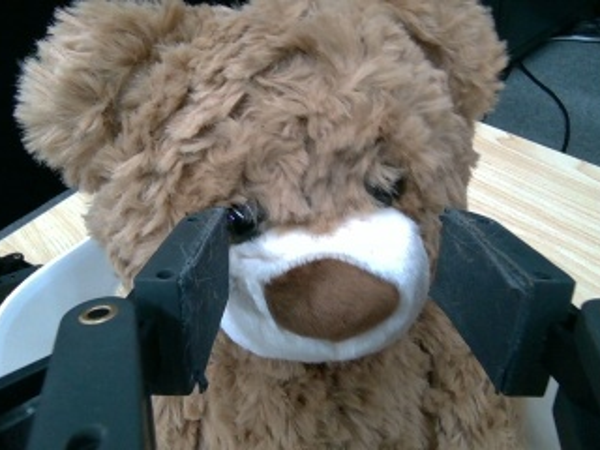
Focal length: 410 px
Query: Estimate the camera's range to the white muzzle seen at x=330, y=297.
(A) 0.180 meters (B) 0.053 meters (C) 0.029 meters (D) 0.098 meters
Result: (D) 0.098 meters
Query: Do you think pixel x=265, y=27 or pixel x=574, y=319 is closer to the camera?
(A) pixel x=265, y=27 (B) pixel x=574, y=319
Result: (B) pixel x=574, y=319
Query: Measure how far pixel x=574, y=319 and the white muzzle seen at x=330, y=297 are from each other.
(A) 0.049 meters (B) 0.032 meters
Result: (A) 0.049 meters
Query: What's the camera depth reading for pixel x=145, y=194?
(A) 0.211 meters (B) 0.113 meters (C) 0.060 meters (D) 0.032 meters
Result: (B) 0.113 meters
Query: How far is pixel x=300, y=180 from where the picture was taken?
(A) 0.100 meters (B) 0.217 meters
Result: (A) 0.100 meters
